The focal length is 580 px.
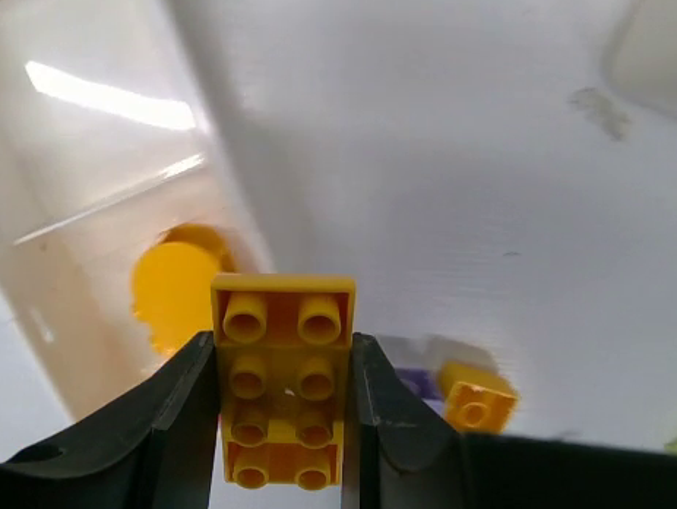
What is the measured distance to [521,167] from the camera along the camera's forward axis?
0.26m

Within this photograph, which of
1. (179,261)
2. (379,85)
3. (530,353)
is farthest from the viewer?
(530,353)

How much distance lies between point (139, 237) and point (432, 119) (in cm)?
13.7

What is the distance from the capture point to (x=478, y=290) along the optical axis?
0.27 m

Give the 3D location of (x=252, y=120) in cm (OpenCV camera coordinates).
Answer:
(-3.7, -5.6, 24.3)

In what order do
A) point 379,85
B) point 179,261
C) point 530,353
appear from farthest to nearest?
point 530,353, point 379,85, point 179,261

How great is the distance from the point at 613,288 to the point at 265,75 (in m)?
0.19

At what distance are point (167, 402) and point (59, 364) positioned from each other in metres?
0.14

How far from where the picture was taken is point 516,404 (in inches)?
11.51

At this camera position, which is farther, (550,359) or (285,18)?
(550,359)

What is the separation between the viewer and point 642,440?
30.5 cm

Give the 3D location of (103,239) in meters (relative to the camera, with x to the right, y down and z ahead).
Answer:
(-0.105, -0.007, 0.249)

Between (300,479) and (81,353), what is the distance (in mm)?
135

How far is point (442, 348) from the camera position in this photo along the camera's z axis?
280 millimetres

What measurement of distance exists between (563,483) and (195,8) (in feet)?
0.77

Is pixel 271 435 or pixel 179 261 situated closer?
pixel 271 435

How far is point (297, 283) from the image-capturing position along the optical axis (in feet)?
0.41

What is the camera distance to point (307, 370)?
125mm

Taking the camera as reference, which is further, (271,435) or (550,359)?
(550,359)

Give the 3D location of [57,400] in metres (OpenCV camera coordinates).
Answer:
(-0.107, 0.055, 0.207)

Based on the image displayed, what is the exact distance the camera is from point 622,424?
0.30 m

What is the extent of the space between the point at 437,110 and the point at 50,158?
166 millimetres

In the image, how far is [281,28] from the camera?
0.23 meters
